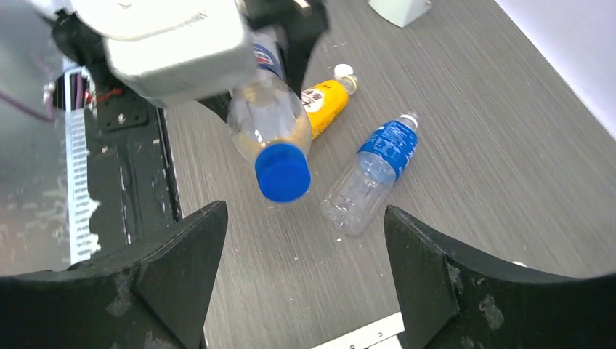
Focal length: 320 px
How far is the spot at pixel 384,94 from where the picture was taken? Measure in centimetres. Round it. Close to 54 centimetres.
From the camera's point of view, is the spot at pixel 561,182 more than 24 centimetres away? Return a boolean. true
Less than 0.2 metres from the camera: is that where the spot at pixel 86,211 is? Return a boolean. false
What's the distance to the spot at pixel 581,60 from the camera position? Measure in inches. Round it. About 22 inches.
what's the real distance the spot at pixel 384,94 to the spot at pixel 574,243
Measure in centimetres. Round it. The distance is about 36 centimetres.
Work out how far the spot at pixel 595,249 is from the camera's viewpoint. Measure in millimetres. It's about 440 millimetres away.
